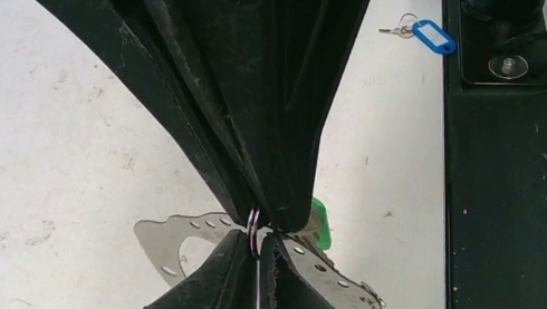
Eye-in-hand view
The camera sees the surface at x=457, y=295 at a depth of 11.6 inches.
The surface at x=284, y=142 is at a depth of 4.4 inches.
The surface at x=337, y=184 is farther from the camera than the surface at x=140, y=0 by 10.6 inches.
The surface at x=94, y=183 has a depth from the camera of 15.8 inches.
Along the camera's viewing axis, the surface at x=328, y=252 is 12.9 inches out.
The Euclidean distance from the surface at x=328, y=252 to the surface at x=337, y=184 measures 2.3 inches.
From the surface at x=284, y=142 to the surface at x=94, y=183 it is 12.9 inches.
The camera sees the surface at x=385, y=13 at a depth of 18.8 inches.
